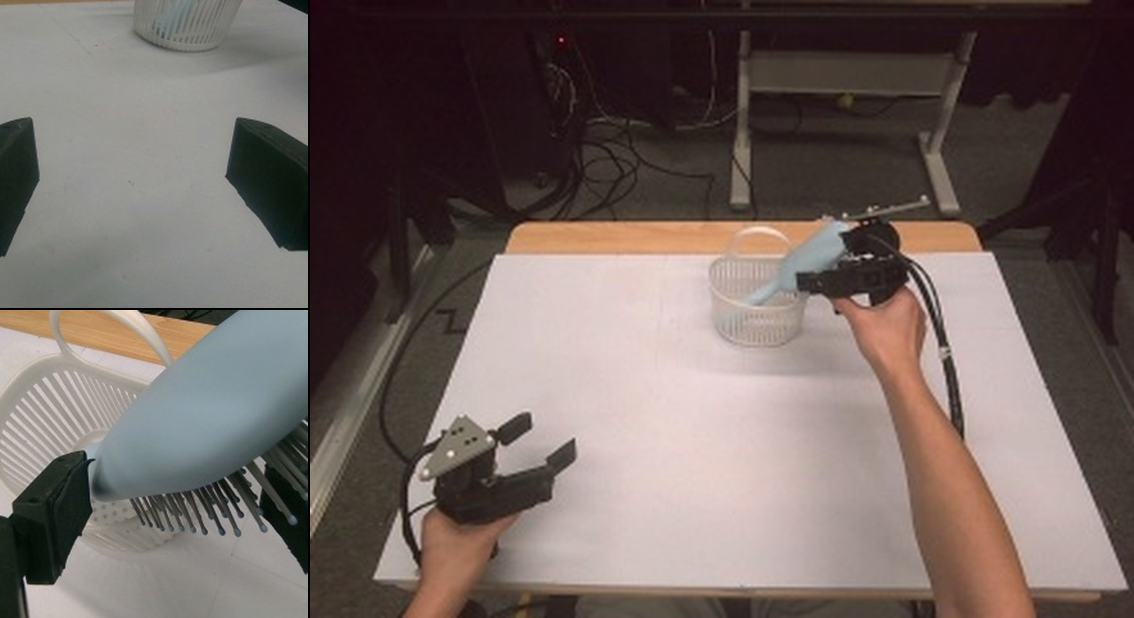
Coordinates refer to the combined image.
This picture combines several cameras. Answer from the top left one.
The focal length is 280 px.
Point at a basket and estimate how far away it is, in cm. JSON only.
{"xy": [187, 30], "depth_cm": 32.2}
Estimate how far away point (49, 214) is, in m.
0.158
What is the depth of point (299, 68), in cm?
37.1
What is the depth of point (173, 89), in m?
0.279
